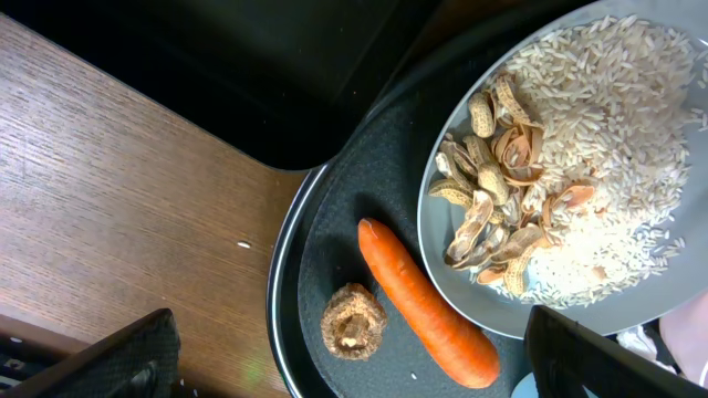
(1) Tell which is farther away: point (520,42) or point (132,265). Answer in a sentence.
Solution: Point (132,265) is deeper.
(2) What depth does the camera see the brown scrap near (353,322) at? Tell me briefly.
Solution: Estimated at 7.9 inches.
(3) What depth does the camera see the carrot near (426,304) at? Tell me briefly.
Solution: Looks like 7.6 inches.
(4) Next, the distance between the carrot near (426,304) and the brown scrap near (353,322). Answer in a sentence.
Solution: I get 1.7 inches.
